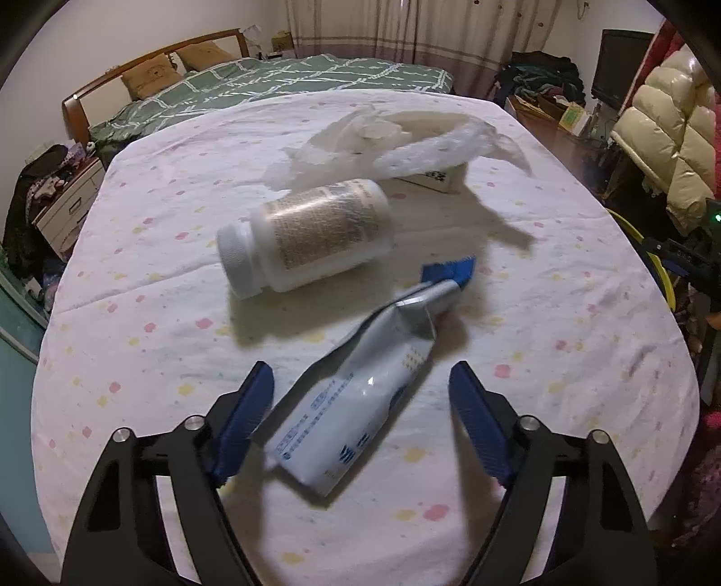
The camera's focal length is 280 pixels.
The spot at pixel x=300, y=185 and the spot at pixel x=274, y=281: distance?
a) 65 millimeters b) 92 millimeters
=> a)
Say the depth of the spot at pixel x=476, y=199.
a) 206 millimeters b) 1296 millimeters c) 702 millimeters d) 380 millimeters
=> a)
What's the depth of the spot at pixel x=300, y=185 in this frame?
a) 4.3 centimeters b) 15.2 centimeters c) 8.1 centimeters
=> b)
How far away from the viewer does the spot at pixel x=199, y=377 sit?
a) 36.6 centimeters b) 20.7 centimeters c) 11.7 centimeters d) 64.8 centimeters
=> c)
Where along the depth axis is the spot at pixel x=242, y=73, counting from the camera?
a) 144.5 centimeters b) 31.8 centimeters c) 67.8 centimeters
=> a)
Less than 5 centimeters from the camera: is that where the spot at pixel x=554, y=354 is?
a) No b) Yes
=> a)
